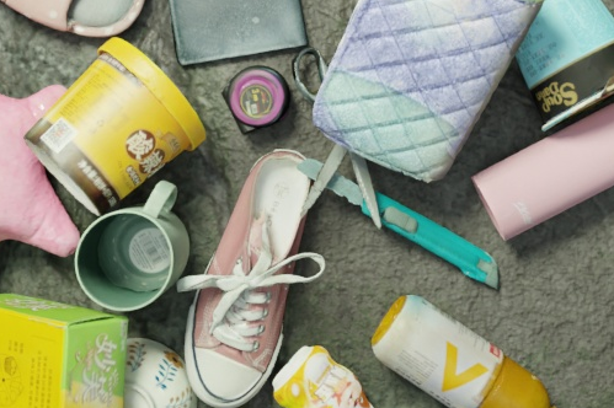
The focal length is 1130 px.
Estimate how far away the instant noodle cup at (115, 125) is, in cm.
96.0
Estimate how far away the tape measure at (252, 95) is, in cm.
101.3
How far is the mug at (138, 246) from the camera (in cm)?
98.1
